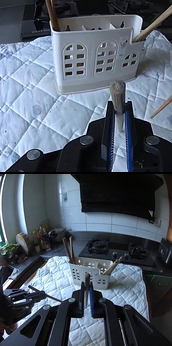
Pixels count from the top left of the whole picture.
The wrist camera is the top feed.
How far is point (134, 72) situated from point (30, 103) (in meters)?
0.245

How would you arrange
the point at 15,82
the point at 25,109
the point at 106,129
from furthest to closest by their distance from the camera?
the point at 15,82
the point at 25,109
the point at 106,129

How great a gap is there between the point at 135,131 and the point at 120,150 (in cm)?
19.4

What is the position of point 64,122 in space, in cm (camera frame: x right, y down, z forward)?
(-4.0, 6.7, 31.1)

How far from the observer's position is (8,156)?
9.97 inches

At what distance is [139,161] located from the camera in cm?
7.2

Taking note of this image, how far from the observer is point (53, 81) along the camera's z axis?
39.1 centimetres

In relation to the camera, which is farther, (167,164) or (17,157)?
(17,157)

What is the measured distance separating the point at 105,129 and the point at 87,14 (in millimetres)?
769

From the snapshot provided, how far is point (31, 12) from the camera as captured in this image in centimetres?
76.4

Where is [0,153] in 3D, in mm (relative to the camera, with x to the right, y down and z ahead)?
(-151, 118, 255)

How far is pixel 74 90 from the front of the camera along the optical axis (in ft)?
1.192

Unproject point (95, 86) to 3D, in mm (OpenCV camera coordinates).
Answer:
(20, 1, 371)

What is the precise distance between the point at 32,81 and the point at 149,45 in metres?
0.382

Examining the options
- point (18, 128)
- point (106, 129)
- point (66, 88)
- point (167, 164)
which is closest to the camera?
point (167, 164)

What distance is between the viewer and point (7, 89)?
0.364 meters

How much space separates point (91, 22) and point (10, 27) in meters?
0.474

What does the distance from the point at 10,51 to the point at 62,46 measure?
266 mm

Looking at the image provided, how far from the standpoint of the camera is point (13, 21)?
0.697 metres

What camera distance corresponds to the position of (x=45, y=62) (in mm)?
444

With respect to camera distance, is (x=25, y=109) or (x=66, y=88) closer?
(x=25, y=109)

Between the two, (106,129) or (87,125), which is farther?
(87,125)

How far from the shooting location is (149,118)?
0.319 m
